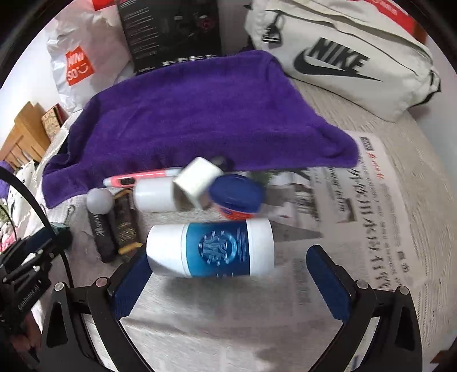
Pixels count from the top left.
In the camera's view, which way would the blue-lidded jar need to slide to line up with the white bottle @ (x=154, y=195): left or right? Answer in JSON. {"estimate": "left"}
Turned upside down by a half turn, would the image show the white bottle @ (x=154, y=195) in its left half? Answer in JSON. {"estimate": "no"}
